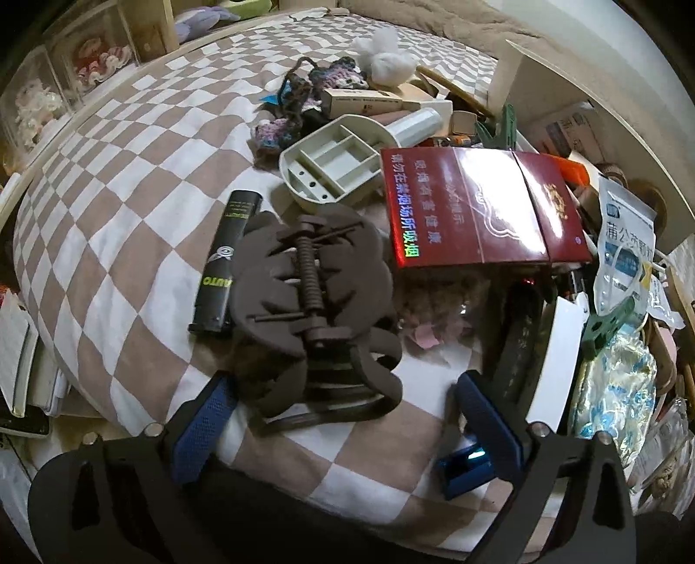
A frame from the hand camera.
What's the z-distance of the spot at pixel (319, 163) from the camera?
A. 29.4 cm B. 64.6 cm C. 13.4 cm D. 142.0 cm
C

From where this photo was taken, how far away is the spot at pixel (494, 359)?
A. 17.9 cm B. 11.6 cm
B

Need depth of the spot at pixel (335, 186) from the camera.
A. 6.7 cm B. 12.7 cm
B

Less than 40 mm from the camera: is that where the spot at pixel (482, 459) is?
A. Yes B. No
B

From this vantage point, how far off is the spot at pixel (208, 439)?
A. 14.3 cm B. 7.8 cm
B

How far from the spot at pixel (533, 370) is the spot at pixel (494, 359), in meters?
0.022 m

